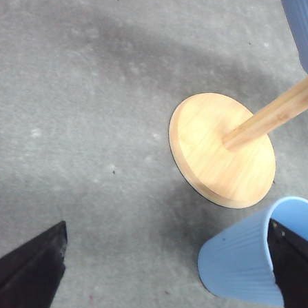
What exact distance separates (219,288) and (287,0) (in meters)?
0.237

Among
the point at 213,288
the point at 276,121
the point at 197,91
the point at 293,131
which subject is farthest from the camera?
the point at 293,131

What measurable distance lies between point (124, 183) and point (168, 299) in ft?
0.376

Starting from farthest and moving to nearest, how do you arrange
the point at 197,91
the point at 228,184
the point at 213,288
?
the point at 197,91 > the point at 228,184 > the point at 213,288

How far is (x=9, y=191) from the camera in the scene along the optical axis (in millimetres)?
266

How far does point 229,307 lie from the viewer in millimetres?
306

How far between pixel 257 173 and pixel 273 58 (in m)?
0.251

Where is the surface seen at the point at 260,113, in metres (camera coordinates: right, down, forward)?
(0.113, -0.043, 0.328)

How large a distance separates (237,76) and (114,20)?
19.3cm

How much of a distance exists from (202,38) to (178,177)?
0.781 feet

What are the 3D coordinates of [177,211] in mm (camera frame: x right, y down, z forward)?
(24, 60, 325)

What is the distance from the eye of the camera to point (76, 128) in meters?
0.316

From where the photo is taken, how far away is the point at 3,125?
286 millimetres

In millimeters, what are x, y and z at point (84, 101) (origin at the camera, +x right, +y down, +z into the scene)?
(-73, -56, 333)

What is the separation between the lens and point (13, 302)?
0.089 meters

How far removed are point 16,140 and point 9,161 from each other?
22 mm

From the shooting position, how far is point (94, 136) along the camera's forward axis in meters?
0.321

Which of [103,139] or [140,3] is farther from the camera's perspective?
[140,3]

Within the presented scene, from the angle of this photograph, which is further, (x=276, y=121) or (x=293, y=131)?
(x=293, y=131)

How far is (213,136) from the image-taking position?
14.72 inches

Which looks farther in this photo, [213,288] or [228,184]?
[228,184]

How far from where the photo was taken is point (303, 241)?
0.349ft

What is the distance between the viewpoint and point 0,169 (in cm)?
27.0
